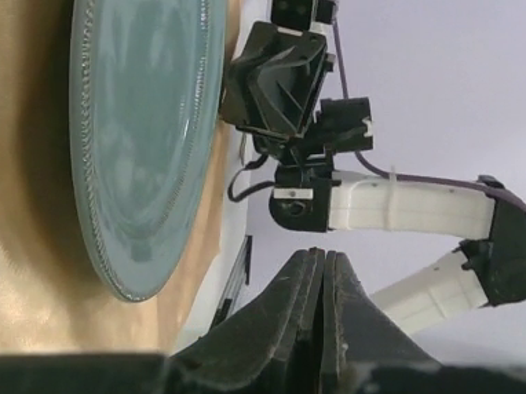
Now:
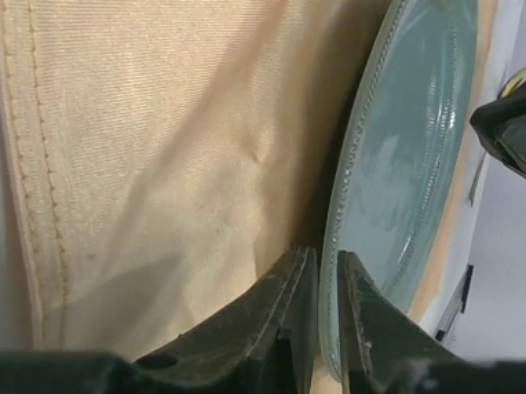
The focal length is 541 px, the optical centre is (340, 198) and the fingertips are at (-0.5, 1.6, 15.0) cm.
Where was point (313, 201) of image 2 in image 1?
[50, 59]
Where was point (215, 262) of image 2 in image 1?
out of view
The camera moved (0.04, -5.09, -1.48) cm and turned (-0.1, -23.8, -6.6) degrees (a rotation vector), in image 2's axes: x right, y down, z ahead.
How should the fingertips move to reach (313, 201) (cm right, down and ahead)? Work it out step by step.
Same point in image 1: (50, 59)
Lens distortion: small
Without the rotation = (50, 59) rotated by (0.1, 23.8, 6.6) degrees = (313, 57)
Disparity in y = 57 - 201 = -144 px
Pixels from centre = 57 - 198 = -141 px
Depth = (focal length * move down - pixels from centre * move ahead) / disparity = (541 * (-5.09) - (-141) * (-1.48)) / (-144) = (-2753.69 - 208.68) / (-144) = -2962.37 / (-144) = 20.6 cm
Right of the camera = (x - centre x) * depth / focal length = (313 - 340) * 20.6 / 541 = -1.0 cm
Down from the camera = (y - centre y) * depth / focal length = (201 - 198) * 20.6 / 541 = 0.1 cm
From the fingertips = (right, down, depth) - fingertips = (-1.0, 0.1, 20.6) - (-0.5, 1.6, 15.0) = (-0.5, -1.5, 5.6) cm
Would the fingertips close on that exact spot? no
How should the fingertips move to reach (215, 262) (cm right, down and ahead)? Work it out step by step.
Same point in image 1: out of view, so can't triangulate
Depth by eye ~ 15.2 cm
Right of the camera = (x - centre x) * depth / focal length = (215 - 340) * 15.2 / 541 = -3.5 cm
Down from the camera = (y - centre y) * depth / focal length = (262 - 198) * 15.2 / 541 = 1.8 cm
From the fingertips = (right, down, depth) - fingertips = (-3.5, 1.8, 15.2) - (-0.5, 1.6, 15.0) = (-3.0, 0.2, 0.2) cm
Would the fingertips close on that exact spot? maybe
